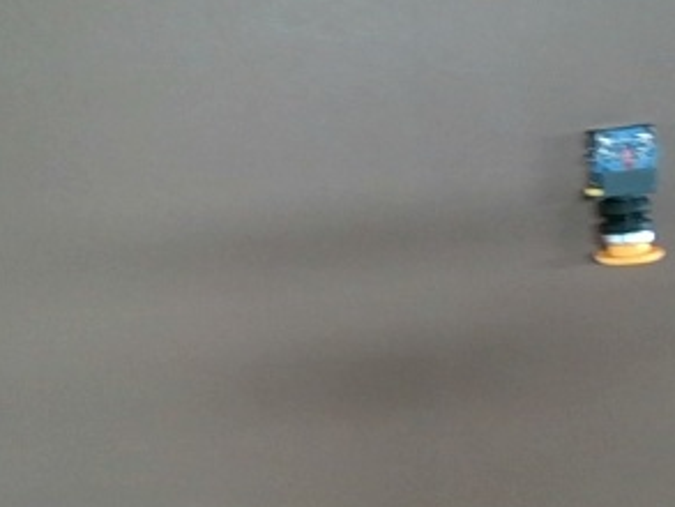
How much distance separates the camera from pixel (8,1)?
~52.9 centimeters

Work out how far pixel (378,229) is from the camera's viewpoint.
~54.6 centimeters

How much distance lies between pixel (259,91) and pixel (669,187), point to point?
~25.3 centimeters

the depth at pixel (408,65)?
~52.6 centimeters

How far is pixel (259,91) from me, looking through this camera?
~53.3 centimeters

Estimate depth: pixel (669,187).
~53.3 centimeters

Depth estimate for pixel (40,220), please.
~55.4 centimeters

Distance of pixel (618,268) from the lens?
~54.4 centimeters

